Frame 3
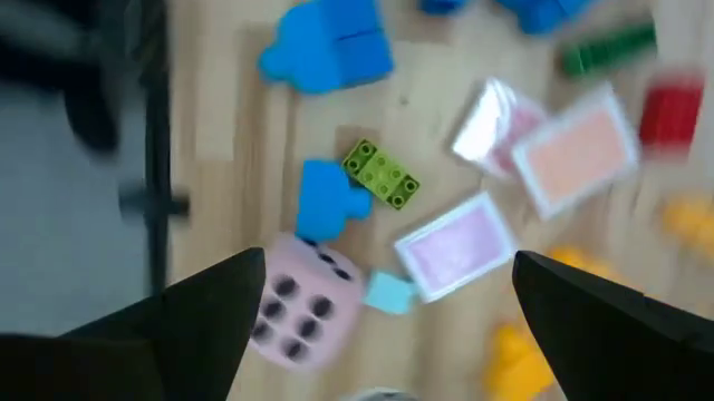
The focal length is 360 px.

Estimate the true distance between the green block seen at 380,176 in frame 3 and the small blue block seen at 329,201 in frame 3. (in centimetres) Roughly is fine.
5 cm.
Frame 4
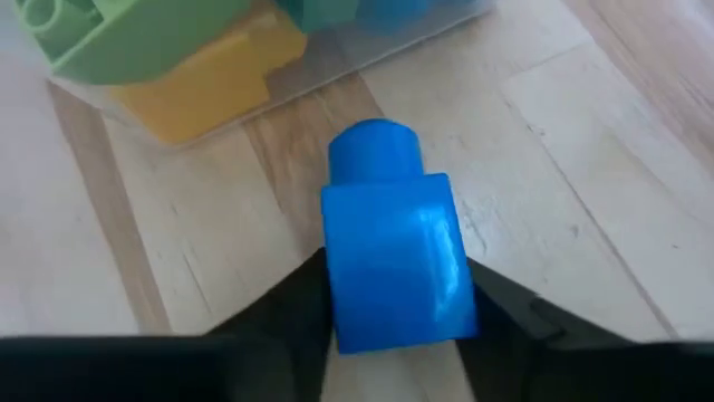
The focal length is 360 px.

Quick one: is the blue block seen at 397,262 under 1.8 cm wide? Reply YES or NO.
NO.
